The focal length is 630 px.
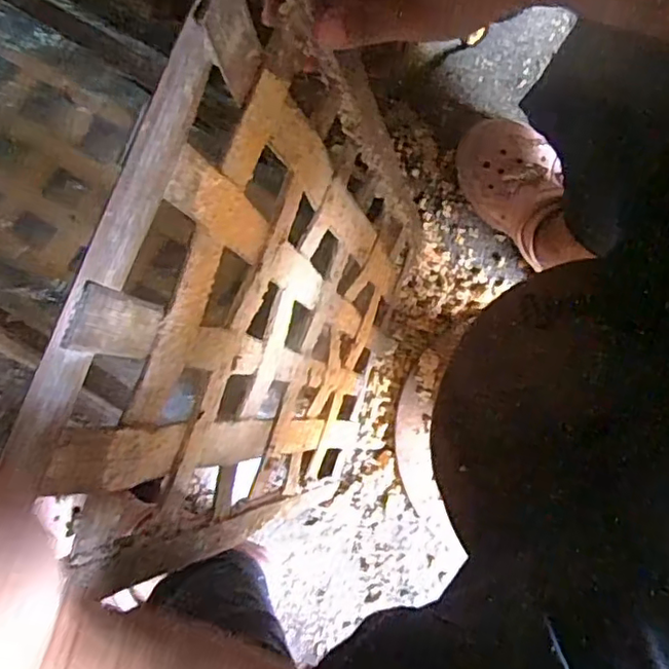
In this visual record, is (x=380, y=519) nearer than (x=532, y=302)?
No

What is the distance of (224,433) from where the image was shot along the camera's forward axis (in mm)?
404

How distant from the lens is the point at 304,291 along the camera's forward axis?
460mm

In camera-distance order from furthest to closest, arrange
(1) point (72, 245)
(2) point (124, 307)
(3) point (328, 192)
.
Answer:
(1) point (72, 245) > (3) point (328, 192) > (2) point (124, 307)

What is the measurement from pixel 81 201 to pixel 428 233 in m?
0.399

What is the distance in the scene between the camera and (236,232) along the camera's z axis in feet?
1.058

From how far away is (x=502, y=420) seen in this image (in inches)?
18.38

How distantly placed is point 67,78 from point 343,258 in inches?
17.09

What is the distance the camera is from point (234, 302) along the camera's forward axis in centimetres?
35.8

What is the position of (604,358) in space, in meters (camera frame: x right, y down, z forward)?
(0.197, 0.017, 0.457)

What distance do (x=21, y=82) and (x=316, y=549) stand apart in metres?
0.627

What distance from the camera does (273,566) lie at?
2.375ft

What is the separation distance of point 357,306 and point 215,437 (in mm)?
254

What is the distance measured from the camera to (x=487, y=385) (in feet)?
1.569

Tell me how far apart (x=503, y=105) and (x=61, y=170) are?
52.5cm

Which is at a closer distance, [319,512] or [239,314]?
[239,314]

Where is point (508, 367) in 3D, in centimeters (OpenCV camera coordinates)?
(13.2, 2.4, 47.8)

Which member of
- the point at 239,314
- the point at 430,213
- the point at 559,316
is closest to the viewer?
the point at 239,314

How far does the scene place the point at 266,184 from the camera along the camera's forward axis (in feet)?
1.118

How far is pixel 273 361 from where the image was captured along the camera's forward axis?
44.7 cm

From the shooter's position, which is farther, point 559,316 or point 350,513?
point 350,513

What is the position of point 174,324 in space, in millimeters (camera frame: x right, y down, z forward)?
(-74, -5, 292)

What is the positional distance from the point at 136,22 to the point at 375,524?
28.20 inches
